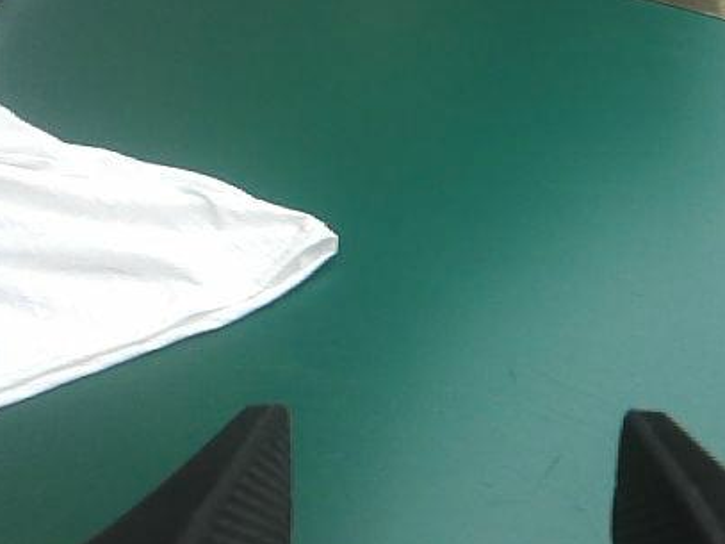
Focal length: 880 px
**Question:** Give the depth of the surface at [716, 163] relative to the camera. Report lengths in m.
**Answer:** 0.567m.

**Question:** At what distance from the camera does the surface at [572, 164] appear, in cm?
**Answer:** 57.2cm.

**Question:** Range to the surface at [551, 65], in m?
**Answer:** 0.631m.

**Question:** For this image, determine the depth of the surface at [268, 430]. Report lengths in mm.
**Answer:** 110mm.

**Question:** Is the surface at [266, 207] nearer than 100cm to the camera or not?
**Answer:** Yes.

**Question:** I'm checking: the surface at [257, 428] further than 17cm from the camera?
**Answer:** No.

